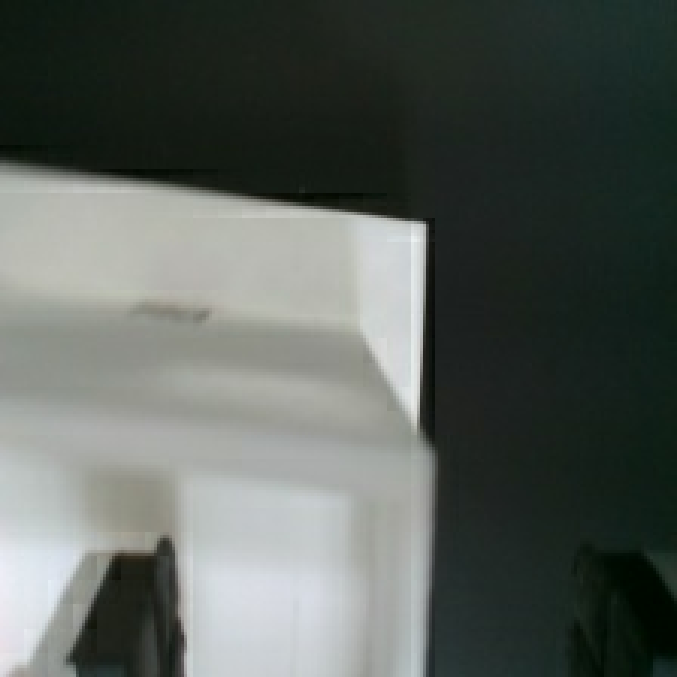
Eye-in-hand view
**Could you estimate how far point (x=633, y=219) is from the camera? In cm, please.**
19 cm

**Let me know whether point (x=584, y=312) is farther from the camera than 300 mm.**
No

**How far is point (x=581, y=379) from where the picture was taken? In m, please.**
0.19 m

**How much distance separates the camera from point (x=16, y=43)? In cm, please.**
17 cm

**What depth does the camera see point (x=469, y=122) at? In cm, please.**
18 cm

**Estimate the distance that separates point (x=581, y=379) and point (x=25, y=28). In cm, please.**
22 cm

